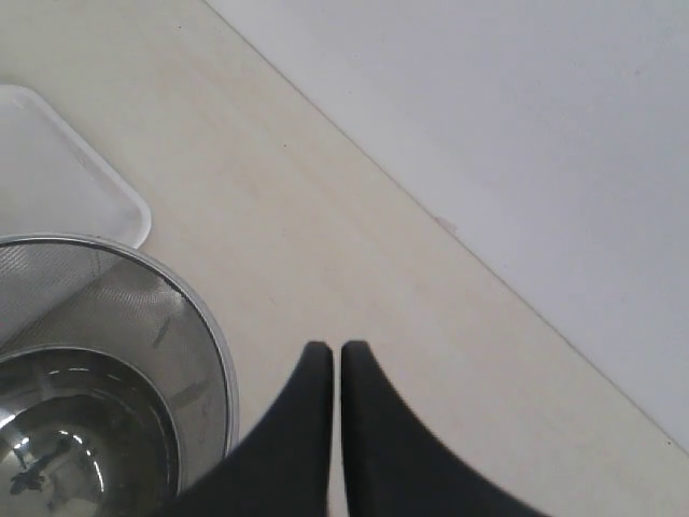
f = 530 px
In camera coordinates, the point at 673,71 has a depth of 252 millimeters.
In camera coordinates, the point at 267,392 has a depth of 353 millimeters.
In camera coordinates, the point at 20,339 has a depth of 338 millimeters.
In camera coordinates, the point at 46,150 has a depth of 420 millimeters.
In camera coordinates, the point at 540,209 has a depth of 360 millimeters.
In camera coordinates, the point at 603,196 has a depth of 319 millimeters.
